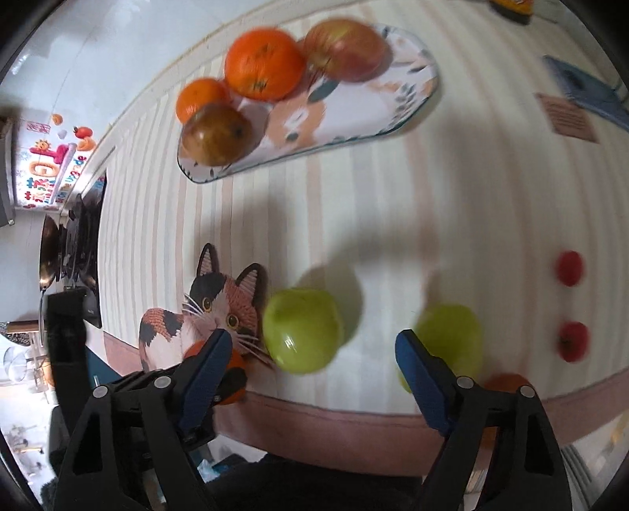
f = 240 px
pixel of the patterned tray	377,110
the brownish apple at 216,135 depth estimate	0.170 metres.
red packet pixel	No red packet visible.
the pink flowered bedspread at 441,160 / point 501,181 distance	No pink flowered bedspread in this image.
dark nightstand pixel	Not found.
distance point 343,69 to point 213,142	0.123 metres.
